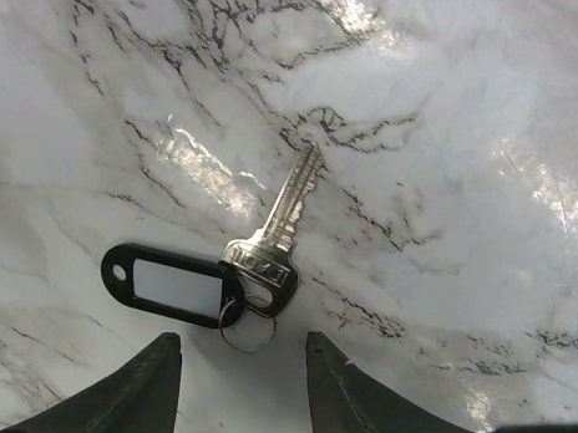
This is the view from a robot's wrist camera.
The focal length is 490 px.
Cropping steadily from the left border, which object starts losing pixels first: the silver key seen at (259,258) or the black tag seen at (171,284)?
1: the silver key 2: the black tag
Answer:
2: the black tag
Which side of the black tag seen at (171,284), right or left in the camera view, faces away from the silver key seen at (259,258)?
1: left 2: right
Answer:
1: left
